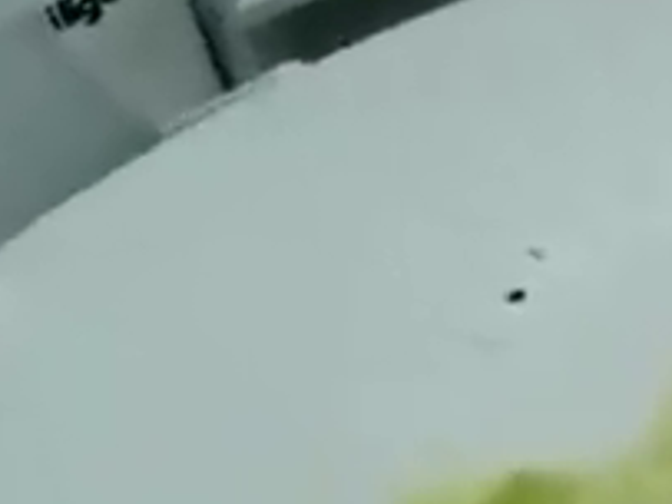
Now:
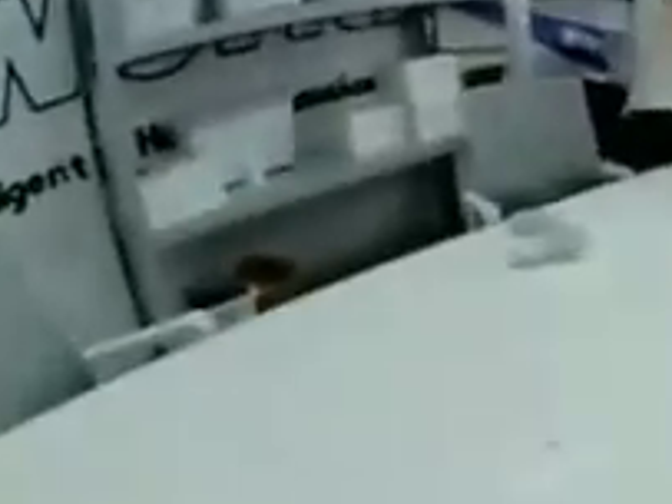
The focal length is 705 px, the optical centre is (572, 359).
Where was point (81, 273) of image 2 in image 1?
[165, 70]
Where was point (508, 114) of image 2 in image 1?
out of view
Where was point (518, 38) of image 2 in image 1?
out of view
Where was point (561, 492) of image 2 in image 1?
out of view
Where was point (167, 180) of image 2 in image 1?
out of view
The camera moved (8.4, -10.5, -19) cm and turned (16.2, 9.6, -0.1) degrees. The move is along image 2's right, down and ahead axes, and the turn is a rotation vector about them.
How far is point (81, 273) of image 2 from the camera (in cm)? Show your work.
Match in image 1: (165, 70)
Lens distortion: too large to triangulate
Estimated depth ~ 206.4 cm
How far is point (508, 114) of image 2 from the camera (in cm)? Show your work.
Match in image 1: out of view, so can't triangulate
Estimated depth ~ 227.7 cm
